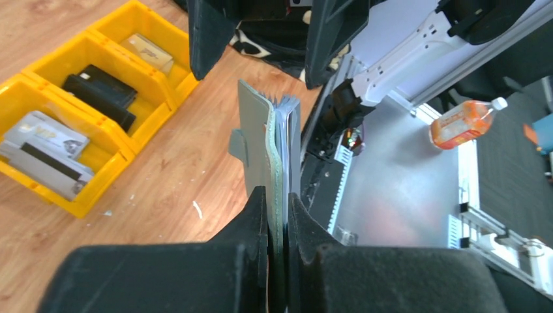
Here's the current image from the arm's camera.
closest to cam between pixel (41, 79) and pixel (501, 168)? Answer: pixel (41, 79)
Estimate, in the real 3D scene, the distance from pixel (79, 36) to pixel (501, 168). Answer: 132.6 inches
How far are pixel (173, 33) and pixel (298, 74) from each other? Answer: 12.5 inches
